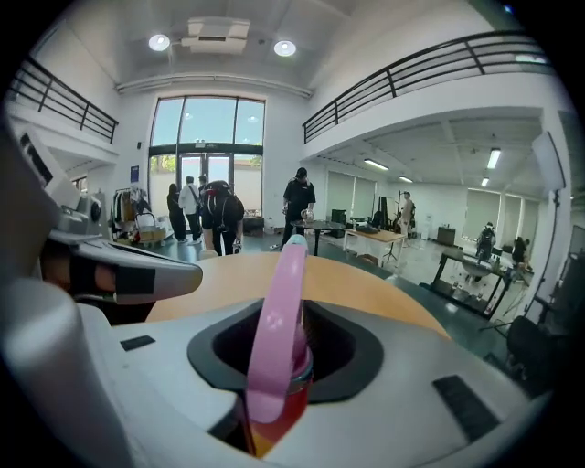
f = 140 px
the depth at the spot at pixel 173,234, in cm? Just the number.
295.2
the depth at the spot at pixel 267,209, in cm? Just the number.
370.1
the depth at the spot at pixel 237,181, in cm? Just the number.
342.6
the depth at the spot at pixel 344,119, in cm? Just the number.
219.4
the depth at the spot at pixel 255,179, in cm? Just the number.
359.7
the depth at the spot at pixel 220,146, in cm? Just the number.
300.3
